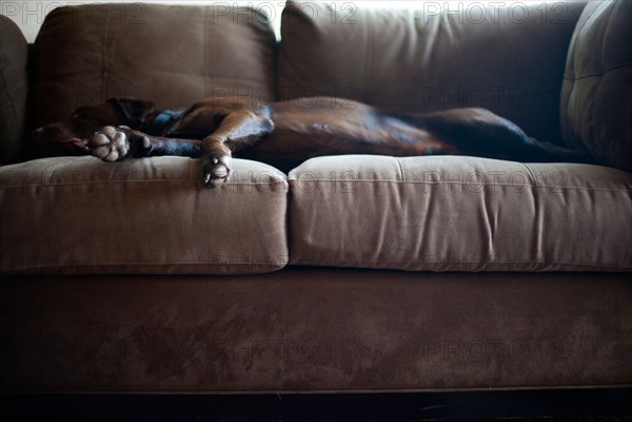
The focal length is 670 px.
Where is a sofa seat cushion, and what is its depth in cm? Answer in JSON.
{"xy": [459, 215], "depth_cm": 119.0}
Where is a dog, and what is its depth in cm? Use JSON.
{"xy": [289, 135], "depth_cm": 163.8}
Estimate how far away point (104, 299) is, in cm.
118.0
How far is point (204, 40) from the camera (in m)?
1.806
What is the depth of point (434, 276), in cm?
121.4
